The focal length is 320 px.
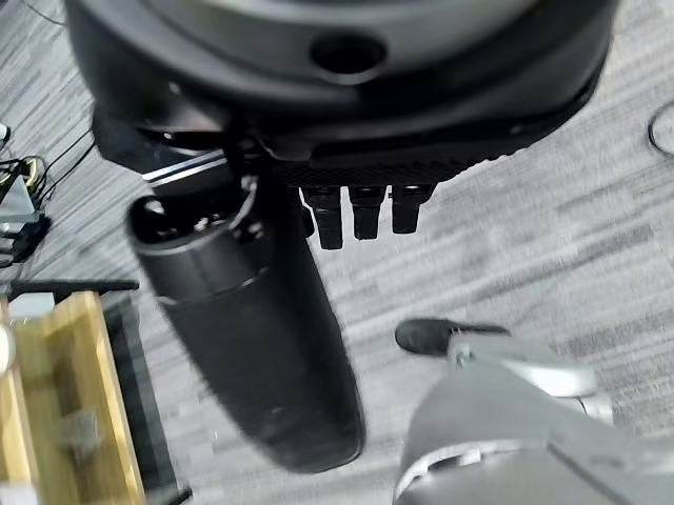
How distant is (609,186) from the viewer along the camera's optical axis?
0.541 m

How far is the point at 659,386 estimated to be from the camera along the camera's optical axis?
0.496 meters

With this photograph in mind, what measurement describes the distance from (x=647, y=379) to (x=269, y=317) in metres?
0.702

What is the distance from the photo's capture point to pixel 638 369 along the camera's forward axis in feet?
1.669

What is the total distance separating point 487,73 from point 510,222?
620 millimetres

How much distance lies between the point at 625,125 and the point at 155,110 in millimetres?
753

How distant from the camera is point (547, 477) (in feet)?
0.371

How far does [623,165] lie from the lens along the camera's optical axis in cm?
53.6

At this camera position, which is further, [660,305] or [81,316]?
[81,316]

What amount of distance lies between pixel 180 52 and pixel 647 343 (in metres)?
0.723

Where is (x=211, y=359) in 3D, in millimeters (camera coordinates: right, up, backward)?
(-29, -23, -73)

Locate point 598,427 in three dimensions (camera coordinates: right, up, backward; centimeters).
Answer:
(11.9, -7.5, -14.0)

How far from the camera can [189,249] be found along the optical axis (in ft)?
0.198

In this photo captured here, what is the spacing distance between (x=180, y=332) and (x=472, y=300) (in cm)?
60.4

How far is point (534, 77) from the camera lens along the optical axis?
49 millimetres

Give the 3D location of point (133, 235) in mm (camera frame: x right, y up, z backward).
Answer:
(-41, 5, -65)

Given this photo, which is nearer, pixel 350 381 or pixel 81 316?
pixel 350 381

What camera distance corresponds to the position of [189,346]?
0.237 feet

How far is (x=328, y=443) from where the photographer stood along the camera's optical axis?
9.5 cm

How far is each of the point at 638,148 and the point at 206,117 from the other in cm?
74.0

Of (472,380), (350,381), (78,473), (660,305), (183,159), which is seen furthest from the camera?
(78,473)

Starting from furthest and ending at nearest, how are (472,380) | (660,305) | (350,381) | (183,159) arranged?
(660,305) > (472,380) > (350,381) > (183,159)
